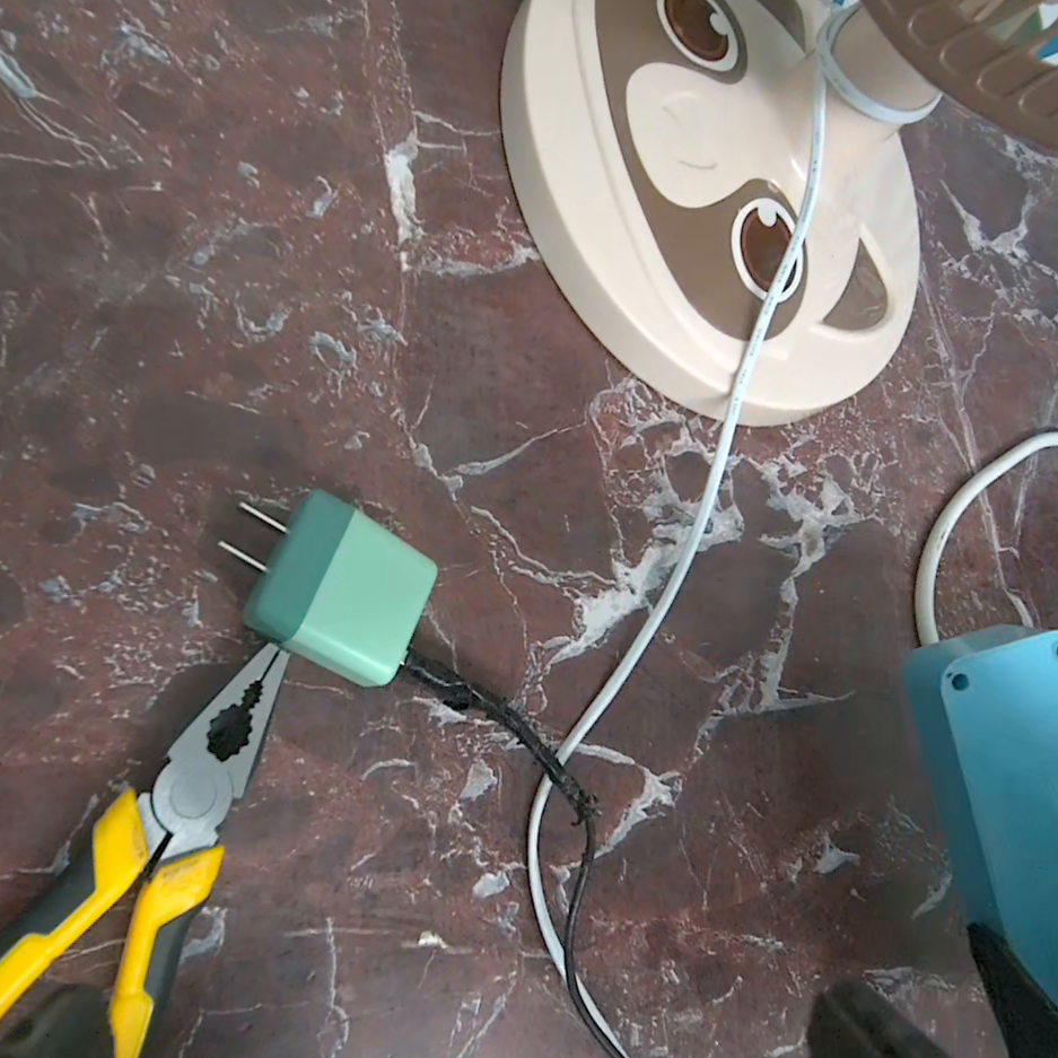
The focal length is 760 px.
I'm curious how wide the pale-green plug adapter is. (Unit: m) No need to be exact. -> ~0.05 m
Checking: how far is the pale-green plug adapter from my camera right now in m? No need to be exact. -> ~0.22 m
